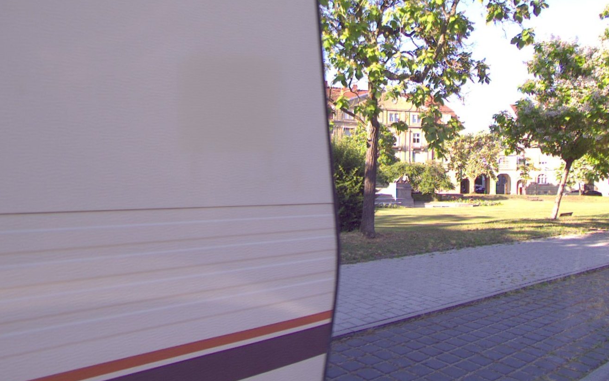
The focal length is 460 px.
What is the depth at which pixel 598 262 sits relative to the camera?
8.38 meters

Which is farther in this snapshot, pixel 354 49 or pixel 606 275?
pixel 606 275

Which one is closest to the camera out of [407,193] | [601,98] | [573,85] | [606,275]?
[606,275]

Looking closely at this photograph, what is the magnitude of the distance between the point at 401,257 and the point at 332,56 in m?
7.19

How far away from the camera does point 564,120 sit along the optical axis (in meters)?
14.9

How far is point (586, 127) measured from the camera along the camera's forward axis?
13.5 meters

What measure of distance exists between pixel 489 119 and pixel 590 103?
435cm

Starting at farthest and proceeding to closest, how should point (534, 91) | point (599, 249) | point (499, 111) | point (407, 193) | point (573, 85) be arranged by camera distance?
point (407, 193) → point (534, 91) → point (499, 111) → point (573, 85) → point (599, 249)

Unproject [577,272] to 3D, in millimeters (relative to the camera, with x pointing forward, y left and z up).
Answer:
(7581, -4758, -1364)

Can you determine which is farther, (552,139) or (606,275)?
(552,139)

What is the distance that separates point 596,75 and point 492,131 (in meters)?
3.89

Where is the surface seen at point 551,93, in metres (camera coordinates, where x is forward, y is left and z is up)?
(15.57, -8.79, 3.30)

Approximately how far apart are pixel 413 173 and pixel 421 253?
62.2 m

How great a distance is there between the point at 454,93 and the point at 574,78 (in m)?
5.10

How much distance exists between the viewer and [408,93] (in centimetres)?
876

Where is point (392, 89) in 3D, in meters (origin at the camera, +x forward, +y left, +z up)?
(8.32, -1.65, 1.78)

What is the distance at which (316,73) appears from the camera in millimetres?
1665

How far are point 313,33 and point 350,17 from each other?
13 centimetres

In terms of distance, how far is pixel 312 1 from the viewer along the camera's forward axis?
4.35 feet

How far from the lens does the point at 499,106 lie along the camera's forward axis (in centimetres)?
1564

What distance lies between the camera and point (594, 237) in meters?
11.9

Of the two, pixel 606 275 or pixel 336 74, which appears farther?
pixel 606 275

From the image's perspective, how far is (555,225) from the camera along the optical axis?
13.8 metres
